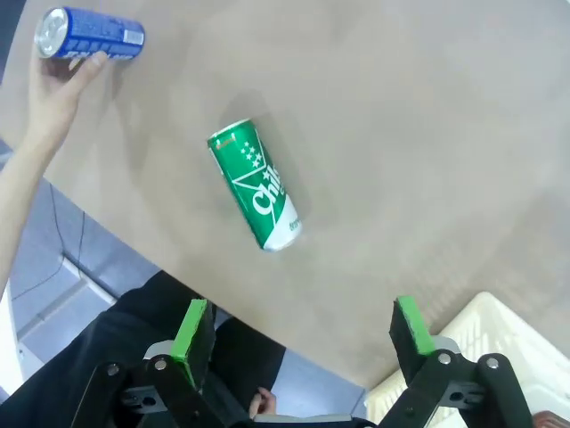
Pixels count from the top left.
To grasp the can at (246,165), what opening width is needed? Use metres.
0.049 metres
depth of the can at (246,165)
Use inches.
11.9 inches
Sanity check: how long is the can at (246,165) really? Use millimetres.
130 millimetres
